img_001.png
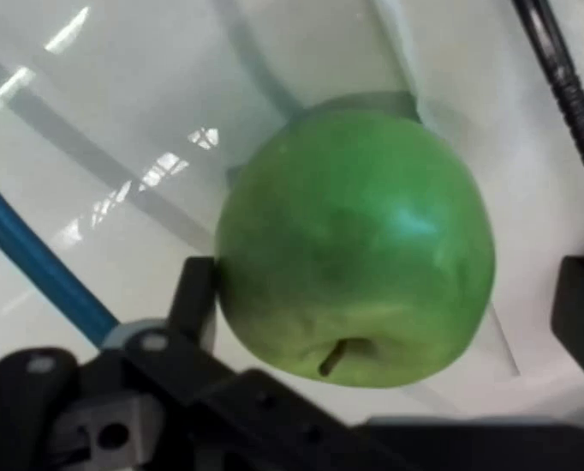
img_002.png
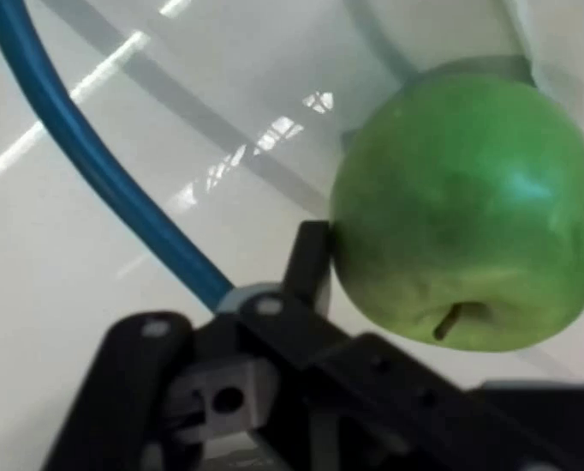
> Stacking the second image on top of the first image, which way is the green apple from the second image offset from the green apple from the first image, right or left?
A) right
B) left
A) right
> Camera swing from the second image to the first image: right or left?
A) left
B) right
B) right
